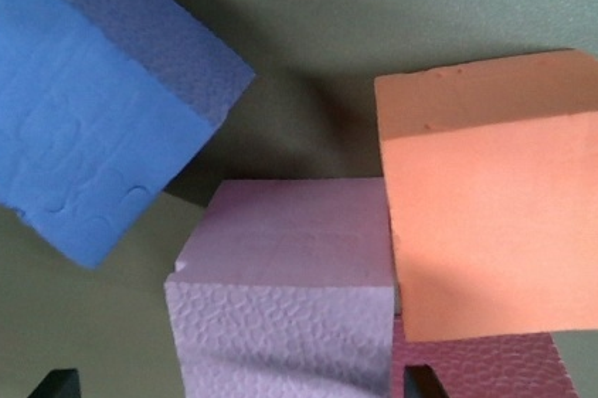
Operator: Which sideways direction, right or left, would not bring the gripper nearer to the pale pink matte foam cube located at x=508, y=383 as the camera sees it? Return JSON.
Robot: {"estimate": "left"}
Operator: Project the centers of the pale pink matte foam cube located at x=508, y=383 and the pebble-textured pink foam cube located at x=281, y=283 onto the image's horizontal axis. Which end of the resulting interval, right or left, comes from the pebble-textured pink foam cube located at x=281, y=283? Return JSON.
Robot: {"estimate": "left"}
